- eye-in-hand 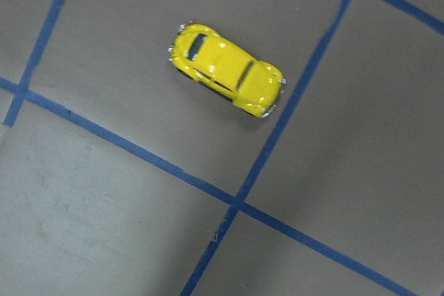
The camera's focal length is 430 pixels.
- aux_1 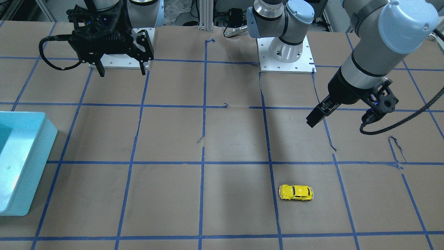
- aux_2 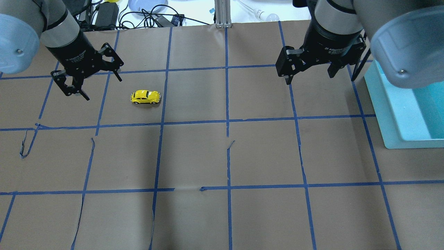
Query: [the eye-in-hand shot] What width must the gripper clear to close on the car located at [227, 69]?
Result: 4.2 centimetres.
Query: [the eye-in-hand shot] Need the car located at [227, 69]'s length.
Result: 10.9 centimetres.
